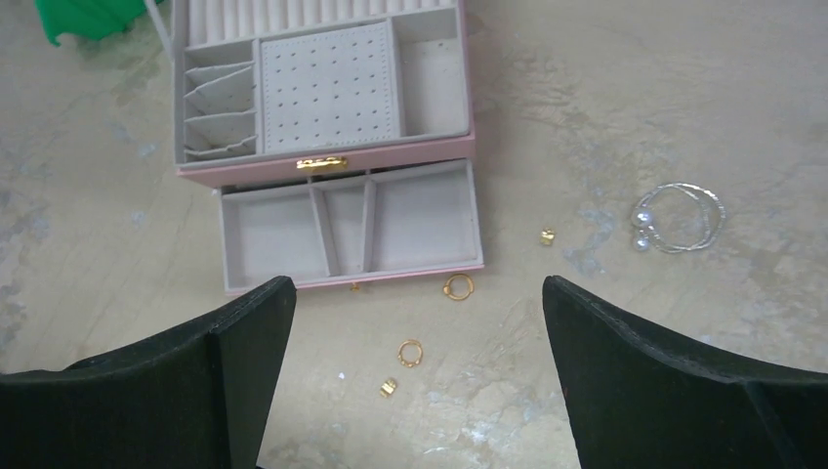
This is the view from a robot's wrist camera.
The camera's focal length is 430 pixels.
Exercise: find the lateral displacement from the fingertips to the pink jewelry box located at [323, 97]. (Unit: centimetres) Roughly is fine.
7 centimetres to the left
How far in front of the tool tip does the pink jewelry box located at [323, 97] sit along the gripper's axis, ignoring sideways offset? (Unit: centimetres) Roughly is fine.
20 centimetres
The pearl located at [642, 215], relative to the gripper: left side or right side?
Right
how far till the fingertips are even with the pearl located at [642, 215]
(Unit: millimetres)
149 millimetres
